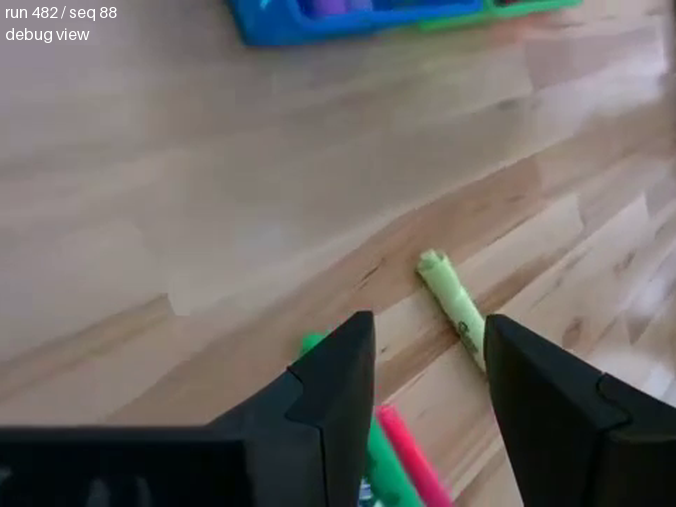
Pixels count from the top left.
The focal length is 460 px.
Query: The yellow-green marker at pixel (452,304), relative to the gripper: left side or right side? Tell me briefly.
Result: Right, as far as I can tell.
